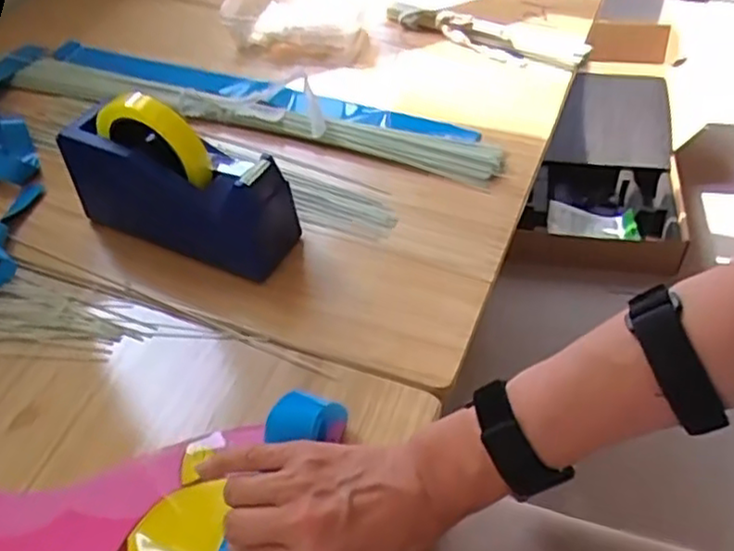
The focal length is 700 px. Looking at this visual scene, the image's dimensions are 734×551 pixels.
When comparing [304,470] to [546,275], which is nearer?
[304,470]

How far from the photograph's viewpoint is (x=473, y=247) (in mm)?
615

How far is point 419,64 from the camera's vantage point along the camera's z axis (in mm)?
875

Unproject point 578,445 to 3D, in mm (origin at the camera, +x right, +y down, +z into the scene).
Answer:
(112, 90, 366)

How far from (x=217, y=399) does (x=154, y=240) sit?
17.1 centimetres

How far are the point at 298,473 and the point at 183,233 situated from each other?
0.27m

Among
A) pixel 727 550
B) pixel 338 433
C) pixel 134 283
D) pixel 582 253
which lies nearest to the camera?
pixel 338 433

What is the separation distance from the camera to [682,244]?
1.20 m

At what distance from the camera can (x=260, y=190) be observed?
555 millimetres

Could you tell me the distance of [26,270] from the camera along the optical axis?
2.045 feet

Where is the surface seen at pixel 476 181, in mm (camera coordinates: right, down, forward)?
(105, -90, 666)

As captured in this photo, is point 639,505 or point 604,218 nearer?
point 639,505

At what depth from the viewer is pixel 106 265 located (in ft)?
2.05

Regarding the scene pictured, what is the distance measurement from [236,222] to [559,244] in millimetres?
812

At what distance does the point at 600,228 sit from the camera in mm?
1283

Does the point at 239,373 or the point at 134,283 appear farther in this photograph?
the point at 134,283

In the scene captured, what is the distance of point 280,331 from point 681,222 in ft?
3.01

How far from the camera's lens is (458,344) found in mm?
540

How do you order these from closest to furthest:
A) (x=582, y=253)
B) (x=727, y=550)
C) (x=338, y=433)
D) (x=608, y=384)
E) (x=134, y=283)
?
(x=608, y=384), (x=338, y=433), (x=134, y=283), (x=727, y=550), (x=582, y=253)

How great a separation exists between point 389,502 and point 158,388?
23.1 cm

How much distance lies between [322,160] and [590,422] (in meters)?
0.43

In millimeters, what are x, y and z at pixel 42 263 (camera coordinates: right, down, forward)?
(-293, -10, 628)

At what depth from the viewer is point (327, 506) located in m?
0.39
